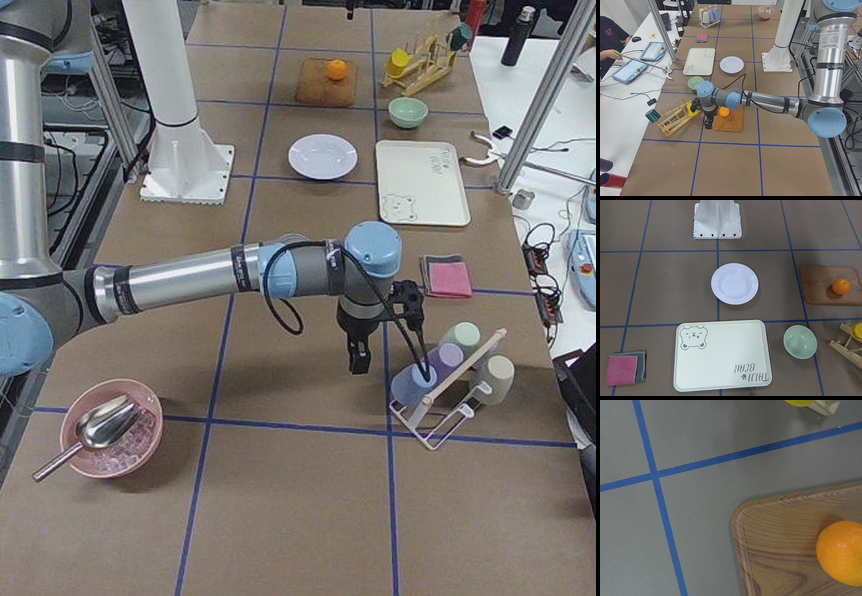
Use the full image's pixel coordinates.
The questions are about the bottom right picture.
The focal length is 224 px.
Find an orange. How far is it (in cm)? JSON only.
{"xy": [841, 553], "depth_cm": 25.0}
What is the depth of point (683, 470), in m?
0.319
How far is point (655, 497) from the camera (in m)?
0.321
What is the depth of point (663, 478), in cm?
32.0
